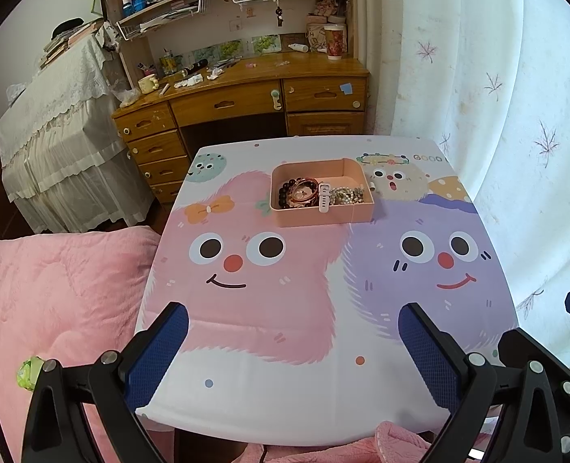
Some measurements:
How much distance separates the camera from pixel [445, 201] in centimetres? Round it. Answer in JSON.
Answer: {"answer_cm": 45}
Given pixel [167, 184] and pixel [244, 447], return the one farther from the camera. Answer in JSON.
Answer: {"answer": "pixel [167, 184]"}
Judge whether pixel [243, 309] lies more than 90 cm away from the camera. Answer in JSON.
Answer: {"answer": false}
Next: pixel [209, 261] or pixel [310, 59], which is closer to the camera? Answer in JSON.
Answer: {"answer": "pixel [209, 261]"}
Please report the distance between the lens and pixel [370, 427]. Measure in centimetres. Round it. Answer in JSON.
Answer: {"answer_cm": 23}
